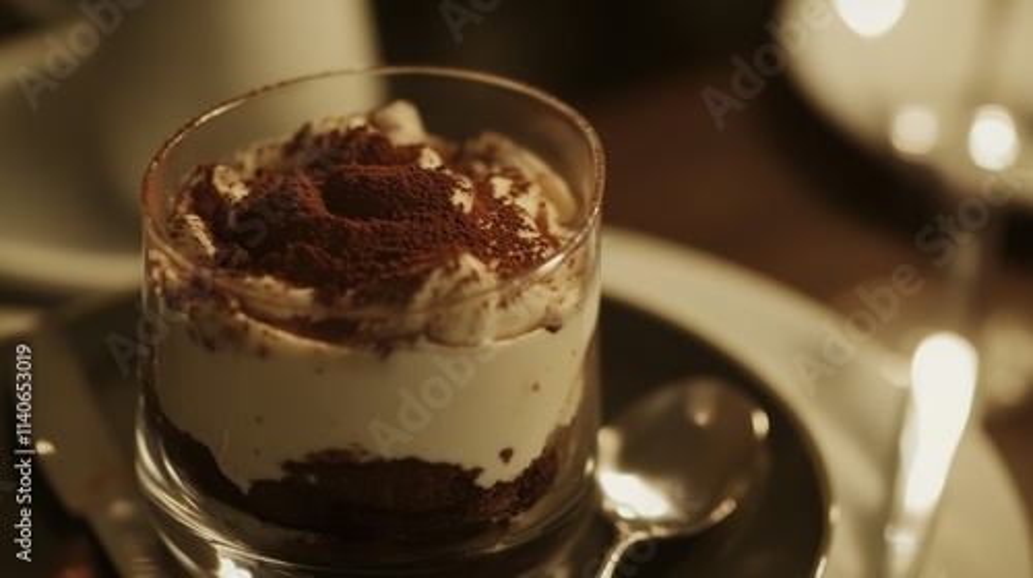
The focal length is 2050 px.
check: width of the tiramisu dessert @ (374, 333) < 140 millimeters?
Yep.
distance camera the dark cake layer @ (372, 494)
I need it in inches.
13.4 inches.
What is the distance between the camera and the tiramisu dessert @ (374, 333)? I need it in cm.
The camera is 32.6 centimeters from the tiramisu dessert @ (374, 333).
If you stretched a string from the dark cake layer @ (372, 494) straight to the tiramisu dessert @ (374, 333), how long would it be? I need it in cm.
Roughly 3.1 centimeters.
